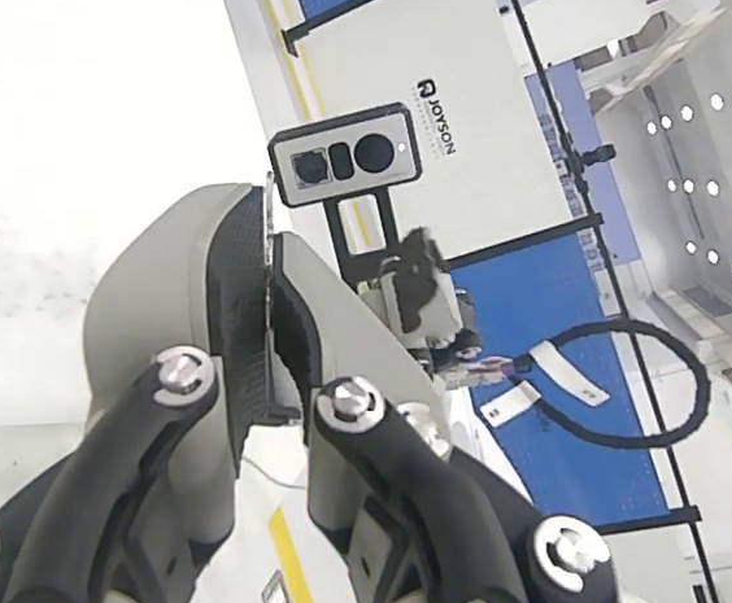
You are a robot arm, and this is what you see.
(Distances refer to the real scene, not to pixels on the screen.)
Input: Distance from the point at column 547, row 282 to the point at column 665, row 594? Roughly is fine.
Output: About 1.8 m
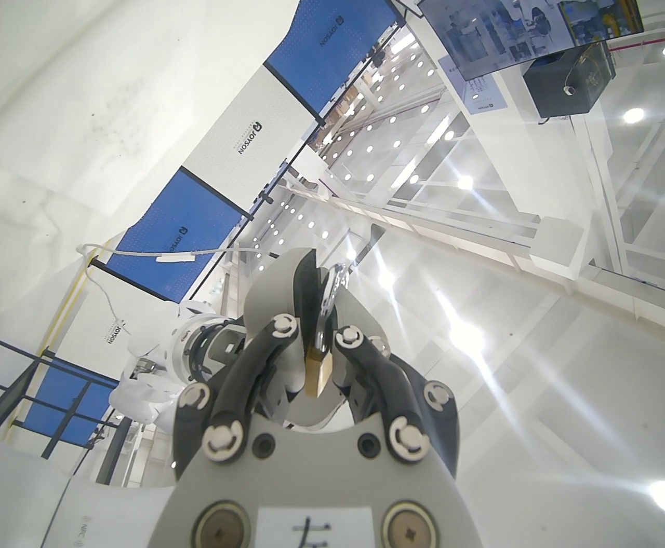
Input: Distance from the point at column 544, row 464 to the lock seen at column 317, row 368? Roughly is fine.
Output: About 4.4 m
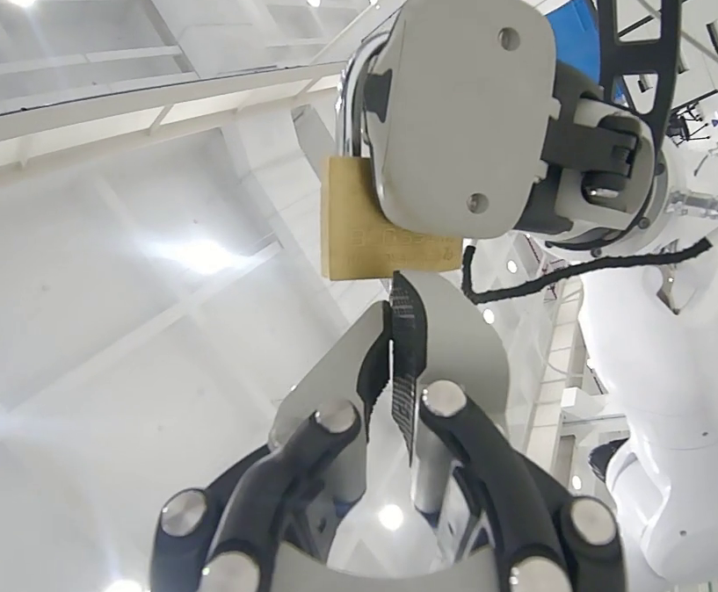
Input: Distance from the padlock seen at column 365, row 226 to the point at column 180, row 191? Roughly is fine.
Output: About 3.8 m
